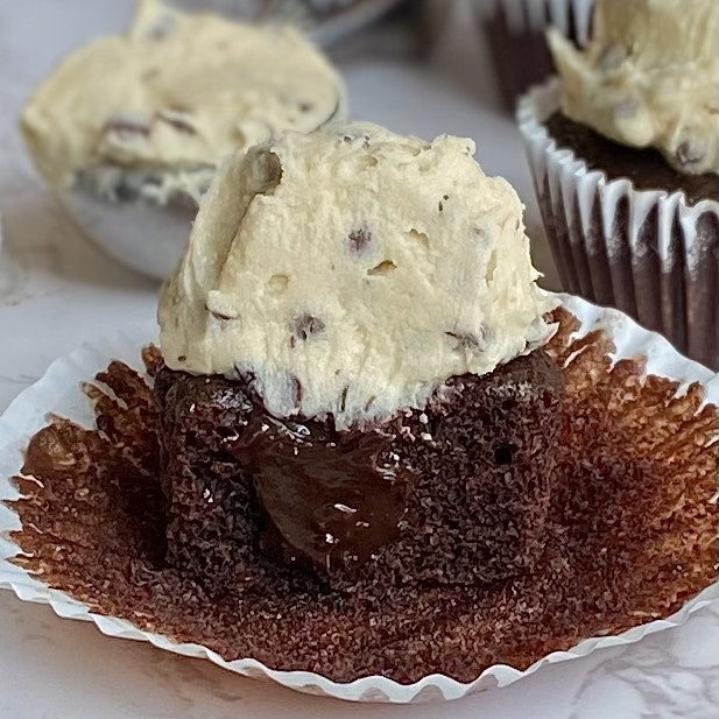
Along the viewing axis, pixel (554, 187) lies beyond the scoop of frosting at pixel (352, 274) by 88 millimeters.
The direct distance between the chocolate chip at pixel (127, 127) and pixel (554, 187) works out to 82 millimeters.
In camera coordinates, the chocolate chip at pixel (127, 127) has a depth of 372 millimeters.
